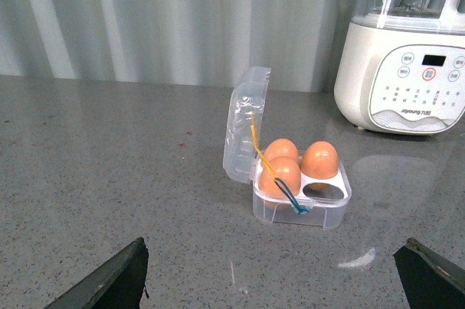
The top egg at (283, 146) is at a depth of three hundred thirty-eight millimetres.
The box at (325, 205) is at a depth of two hundred ninety-two millimetres.
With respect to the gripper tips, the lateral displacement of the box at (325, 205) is sixty-nine millimetres to the right.
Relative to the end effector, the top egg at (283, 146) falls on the right.
